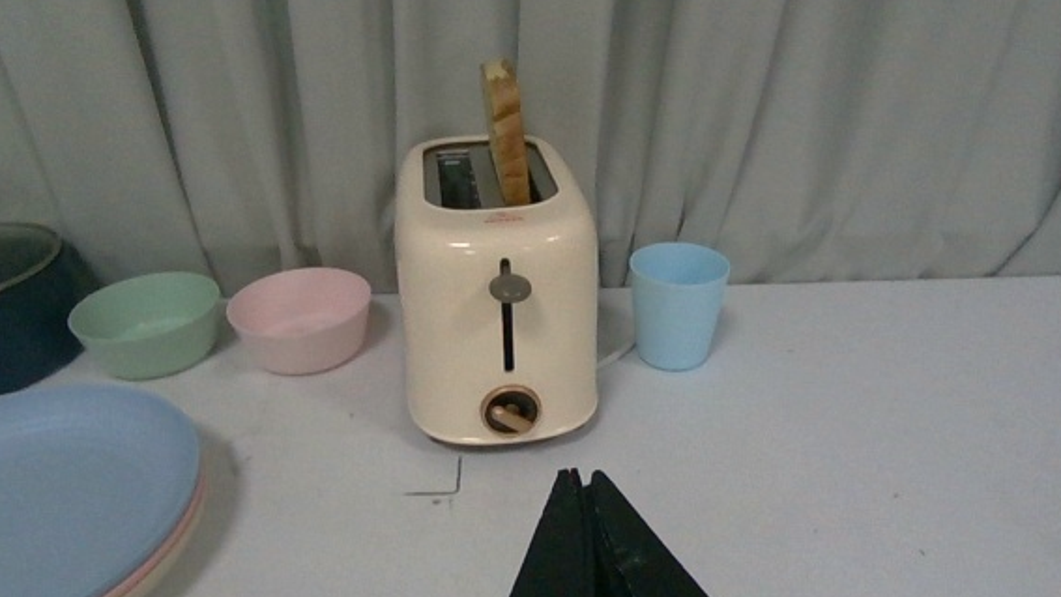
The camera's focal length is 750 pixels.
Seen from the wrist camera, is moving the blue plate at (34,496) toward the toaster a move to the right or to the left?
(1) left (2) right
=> (2)
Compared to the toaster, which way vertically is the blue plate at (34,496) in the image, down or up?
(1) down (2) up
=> (1)
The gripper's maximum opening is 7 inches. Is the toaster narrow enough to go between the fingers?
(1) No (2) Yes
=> (2)
